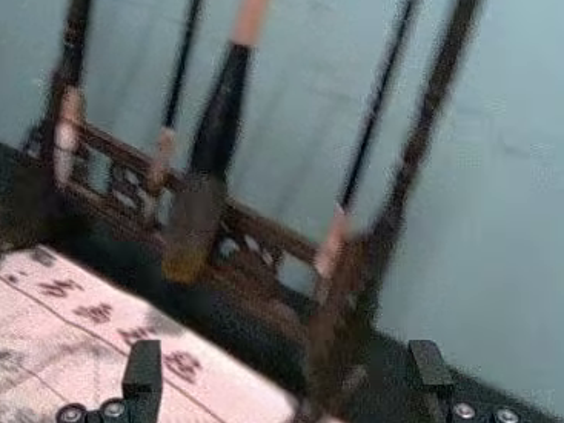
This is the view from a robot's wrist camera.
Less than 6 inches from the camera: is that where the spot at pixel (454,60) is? no
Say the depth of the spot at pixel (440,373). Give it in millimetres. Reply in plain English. The spot at pixel (440,373) has a depth from the camera of 155 millimetres.
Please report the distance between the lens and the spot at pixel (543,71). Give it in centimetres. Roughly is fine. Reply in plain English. The z-distance from the camera to the spot at pixel (543,71) is 38 centimetres.
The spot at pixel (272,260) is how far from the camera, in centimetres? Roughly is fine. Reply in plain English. The camera is separated from the spot at pixel (272,260) by 35 centimetres.
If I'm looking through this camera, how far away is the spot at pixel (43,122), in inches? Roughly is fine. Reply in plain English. Relative to the camera, the spot at pixel (43,122) sits at a depth of 16 inches.
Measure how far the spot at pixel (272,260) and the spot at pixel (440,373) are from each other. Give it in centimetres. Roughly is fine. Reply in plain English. The 3D distance between the spot at pixel (272,260) and the spot at pixel (440,373) comes to 20 centimetres.
